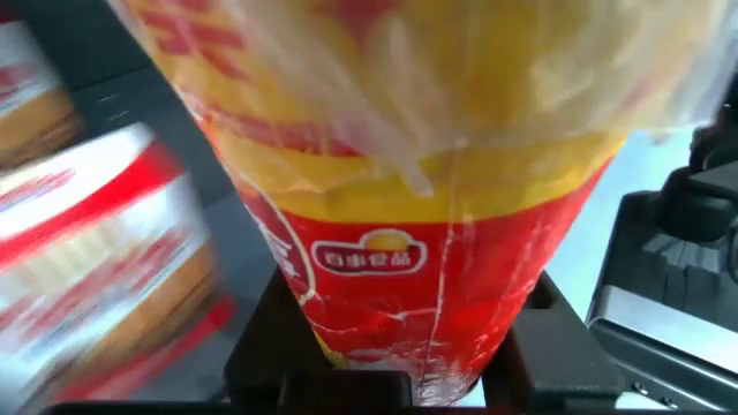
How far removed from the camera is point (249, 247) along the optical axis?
11.23 inches

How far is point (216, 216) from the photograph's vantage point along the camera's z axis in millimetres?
301
